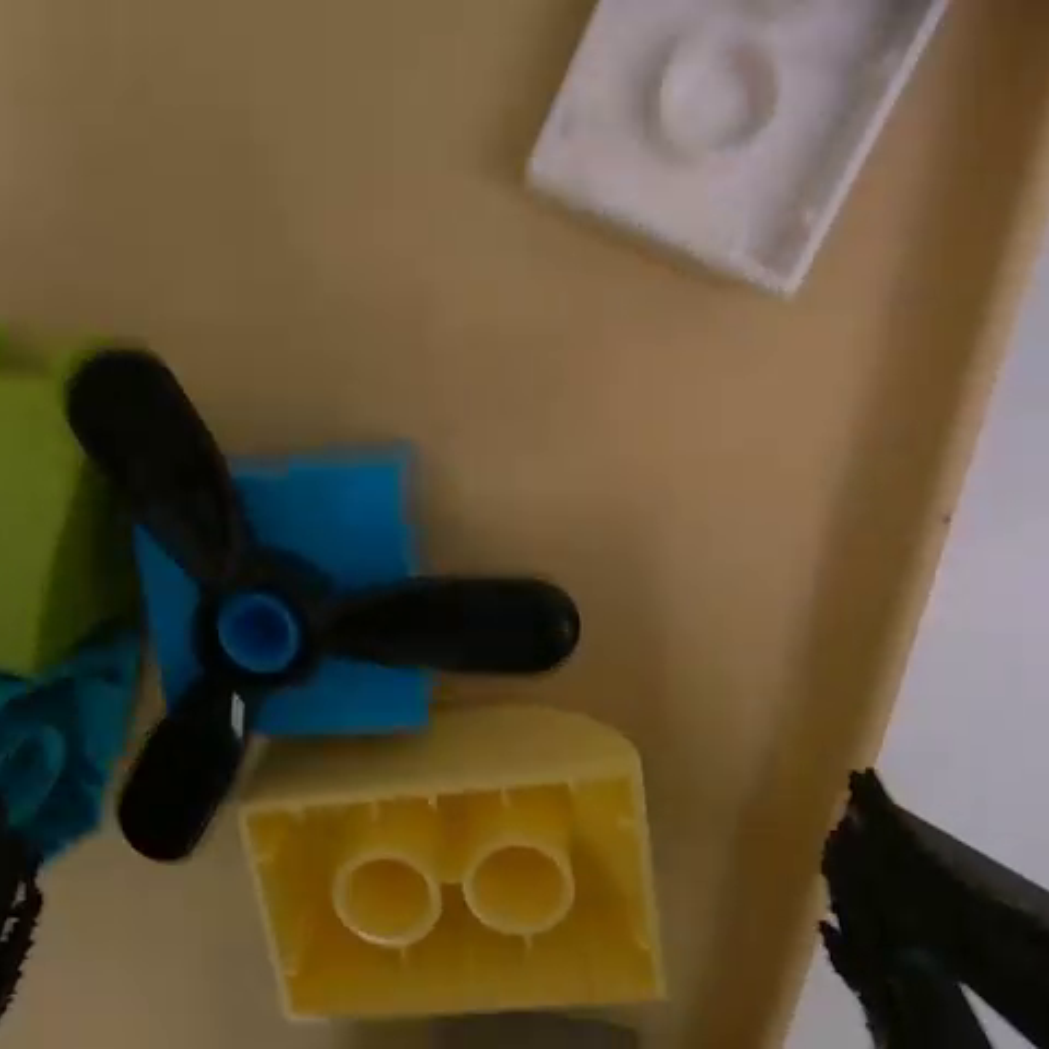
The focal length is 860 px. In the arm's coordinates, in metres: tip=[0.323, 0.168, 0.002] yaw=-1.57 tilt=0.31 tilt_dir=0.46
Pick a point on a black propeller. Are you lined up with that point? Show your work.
Black propeller: at (267, 630)
Spot straight below the gripper: (424, 811)
Offset right in the picture ≈ -0.017 m
Offset up in the picture ≈ 0.023 m
Picture right, in the arm's axes = (cos(yaw), sin(yaw)) = (cos(-1.57), sin(-1.57)) = (0.001, -1.000)
Picture up, in the arm's axes = (-sin(yaw), cos(yaw)) = (1.000, 0.001)
Move = offset right * picture right + offset up * picture up = -0.017 * (0.001, -1.000) + 0.023 * (1.000, 0.001) = (0.023, 0.017) m
Target = tip + move = (0.323, 0.168) + (0.023, 0.017) = (0.346, 0.185) m
Length of the move = sqrt(0.023^2 + 0.017^2) = 0.029 m
Lined up (within 0.02 m)? 0.029 >= 0.02, so no
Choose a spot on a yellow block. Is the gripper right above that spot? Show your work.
Yellow block: at (455, 866)
Spot straight below the gripper: (424, 811)
Offset right in the picture ≈ 0.003 m
Offset up in the picture ≈ -0.007 m
Picture right, in the arm's axes = (cos(yaw), sin(yaw)) = (cos(-1.57), sin(-1.57)) = (0.001, -1.000)
Picture up, in the arm's axes = (-sin(yaw), cos(yaw)) = (1.000, 0.001)
Move = offset right * picture right + offset up * picture up = 0.003 * (0.001, -1.000) + (-0.007) * (1.000, 0.001) = (-0.007, -0.003) m
Target = tip + move = (0.323, 0.168) + (-0.007, -0.003) = (0.316, 0.165) m
Length of the move = sqrt((-0.007)^2 + (-0.003)^2) = 0.008 m
Lined up (within 0.02 m)? 0.008 < 0.02, so yes
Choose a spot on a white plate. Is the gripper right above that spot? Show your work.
White plate: at (722, 121)
Spot straight below the gripper: (424, 811)
Offset right in the picture ≈ 0.031 m
Offset up in the picture ≈ 0.078 m
Picture right, in the arm's axes = (cos(yaw), sin(yaw)) = (cos(-1.57), sin(-1.57)) = (0.001, -1.000)
Picture up, in the arm's axes = (-sin(yaw), cos(yaw)) = (1.000, 0.001)
Move = offset right * picture right + offset up * picture up = 0.031 * (0.001, -1.000) + 0.078 * (1.000, 0.001) = (0.078, -0.031) m
Target = tip + move = (0.323, 0.168) + (0.078, -0.031) = (0.401, 0.137) m
Length of the move = sqrt(0.078^2 + (-0.031)^2) = 0.084 m
Lined up (within 0.02 m)? 0.084 >= 0.02, so no
